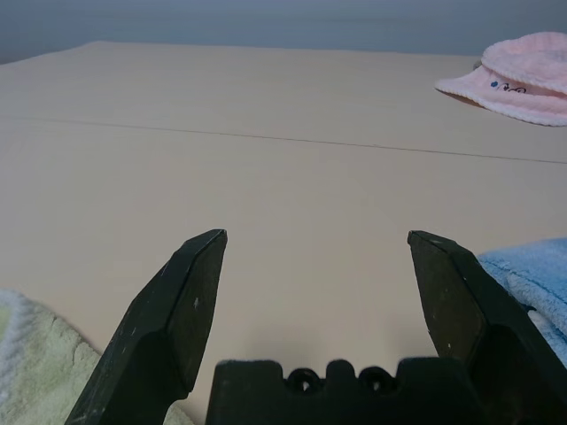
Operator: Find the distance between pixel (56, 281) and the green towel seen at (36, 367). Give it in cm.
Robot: 6.5 centimetres.
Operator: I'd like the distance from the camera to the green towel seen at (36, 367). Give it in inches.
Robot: 6.6 inches.
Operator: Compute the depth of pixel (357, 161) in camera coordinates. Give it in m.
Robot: 0.361 metres.
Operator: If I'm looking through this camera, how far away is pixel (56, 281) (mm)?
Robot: 218 millimetres.
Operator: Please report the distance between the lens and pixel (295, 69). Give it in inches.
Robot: 28.0 inches.
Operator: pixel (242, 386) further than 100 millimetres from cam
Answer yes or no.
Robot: No.
